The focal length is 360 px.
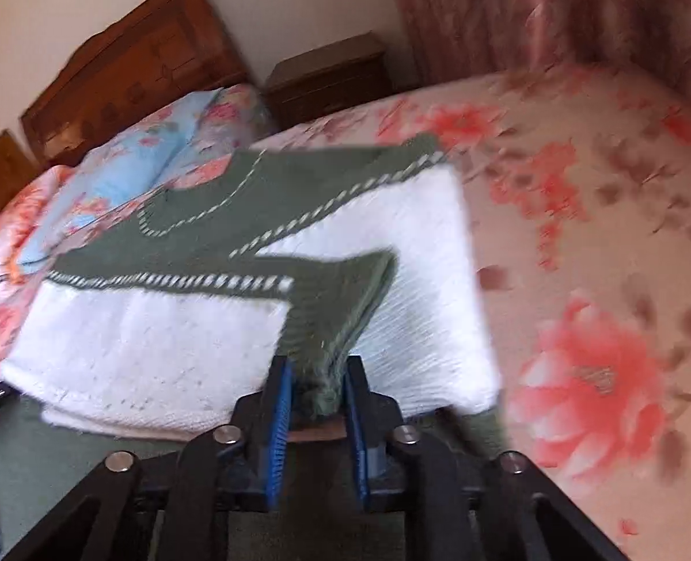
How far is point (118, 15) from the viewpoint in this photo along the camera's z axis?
1040mm

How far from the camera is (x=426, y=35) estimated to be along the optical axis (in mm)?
902

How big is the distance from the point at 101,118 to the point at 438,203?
1.915m

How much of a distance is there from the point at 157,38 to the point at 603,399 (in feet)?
5.743

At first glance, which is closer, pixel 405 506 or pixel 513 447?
pixel 405 506

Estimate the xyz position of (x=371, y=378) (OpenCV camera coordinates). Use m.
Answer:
(0.009, 0.035, 0.124)

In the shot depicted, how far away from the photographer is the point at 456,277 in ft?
0.460

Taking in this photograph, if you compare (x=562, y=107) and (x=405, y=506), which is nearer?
(x=405, y=506)

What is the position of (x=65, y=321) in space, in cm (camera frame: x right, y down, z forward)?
(-24.2, 3.8, 23.7)

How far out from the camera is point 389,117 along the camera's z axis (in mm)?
284

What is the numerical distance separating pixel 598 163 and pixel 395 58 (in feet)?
4.793

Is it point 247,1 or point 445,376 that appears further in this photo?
point 247,1

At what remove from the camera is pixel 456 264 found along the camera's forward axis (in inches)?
5.69

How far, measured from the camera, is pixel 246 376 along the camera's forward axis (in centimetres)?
14.5

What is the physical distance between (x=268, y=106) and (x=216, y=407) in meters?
1.432

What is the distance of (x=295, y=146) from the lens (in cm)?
30.4

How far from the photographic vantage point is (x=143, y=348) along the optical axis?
180mm
